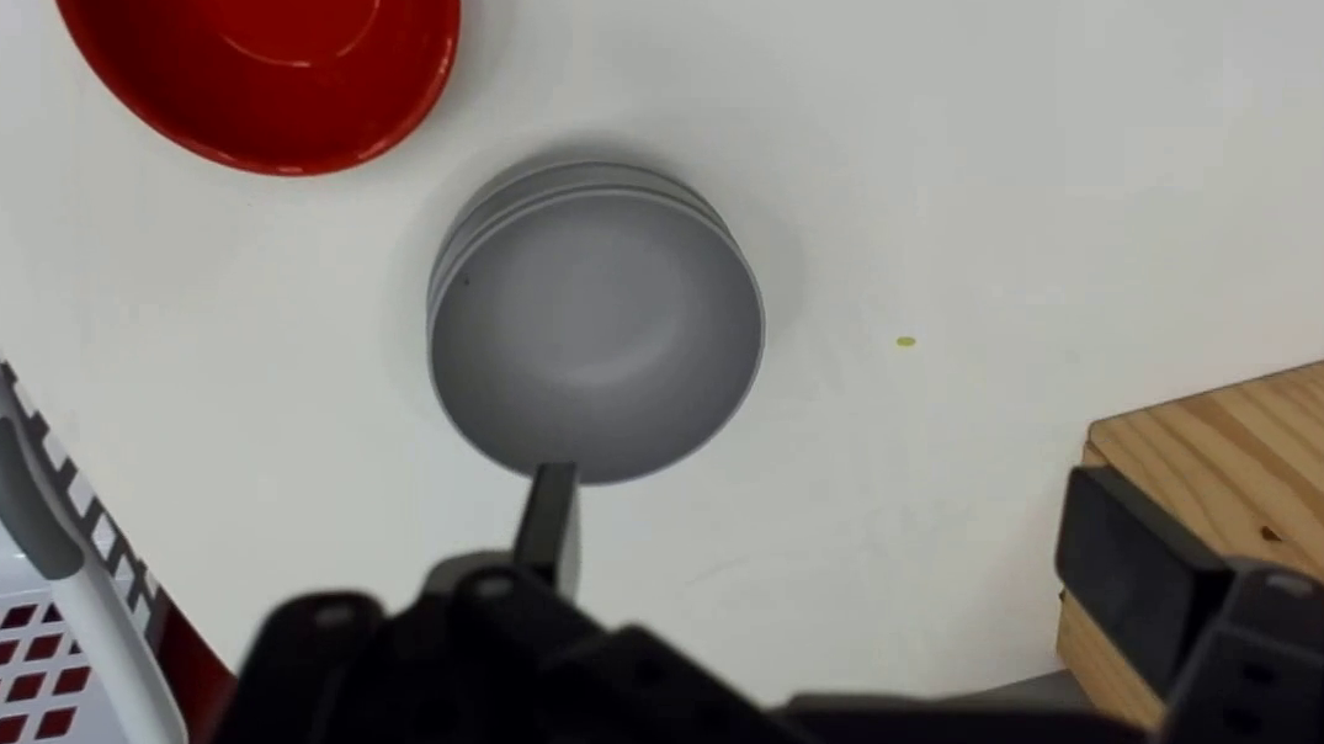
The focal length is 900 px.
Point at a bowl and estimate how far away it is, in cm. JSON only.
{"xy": [271, 49], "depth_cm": 44.5}
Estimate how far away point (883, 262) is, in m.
0.59
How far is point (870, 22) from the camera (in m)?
0.49
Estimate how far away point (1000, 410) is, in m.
0.69
